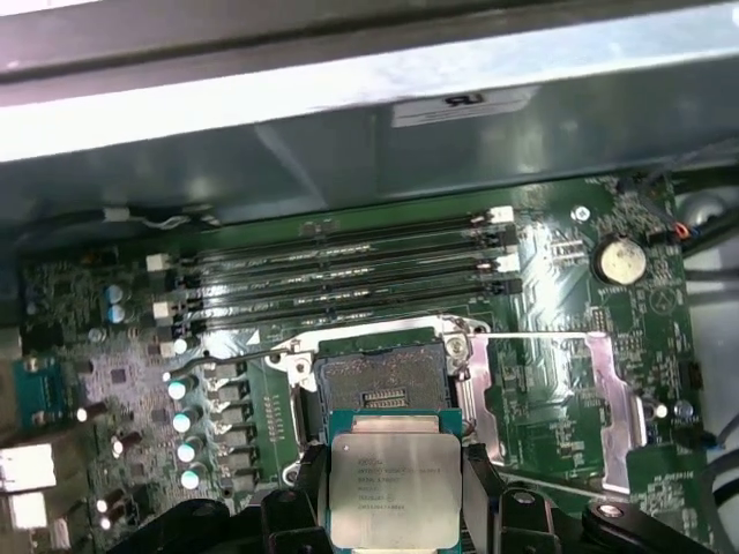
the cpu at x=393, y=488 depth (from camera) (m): 0.150
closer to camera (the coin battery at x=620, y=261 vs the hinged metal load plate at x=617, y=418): hinged metal load plate
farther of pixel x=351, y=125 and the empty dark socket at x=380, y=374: empty dark socket at x=380, y=374
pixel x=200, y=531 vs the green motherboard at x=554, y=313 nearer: pixel x=200, y=531
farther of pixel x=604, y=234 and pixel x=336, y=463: pixel x=604, y=234
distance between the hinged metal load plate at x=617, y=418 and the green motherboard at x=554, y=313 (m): 0.060
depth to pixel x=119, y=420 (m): 0.214
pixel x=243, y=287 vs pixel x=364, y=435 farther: pixel x=243, y=287
